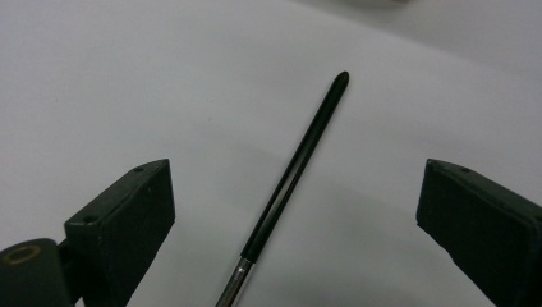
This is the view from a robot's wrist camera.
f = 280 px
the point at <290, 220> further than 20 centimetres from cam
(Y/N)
N
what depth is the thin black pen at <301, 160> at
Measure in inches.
Around 5.1 inches.
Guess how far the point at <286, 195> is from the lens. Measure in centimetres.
Approximately 12.4 centimetres.
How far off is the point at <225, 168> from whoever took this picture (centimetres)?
The point at <225, 168> sits about 12.9 centimetres away.
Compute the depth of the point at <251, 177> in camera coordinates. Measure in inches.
Around 5.0 inches.
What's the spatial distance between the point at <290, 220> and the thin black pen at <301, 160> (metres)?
Estimated: 0.027 metres.
